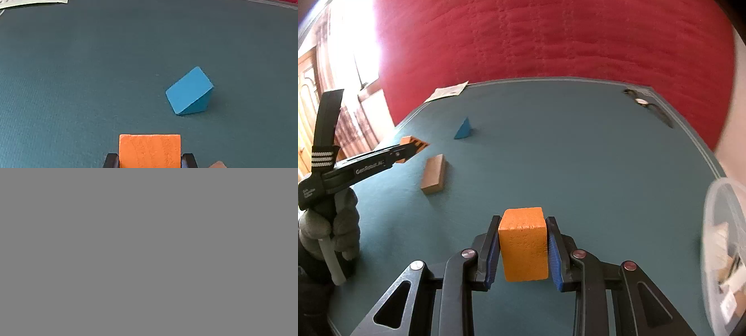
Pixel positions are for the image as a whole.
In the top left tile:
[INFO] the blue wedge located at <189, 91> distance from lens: 20.6 cm
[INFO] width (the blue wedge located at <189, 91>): 3.9 cm
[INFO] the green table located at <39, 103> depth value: 19.8 cm
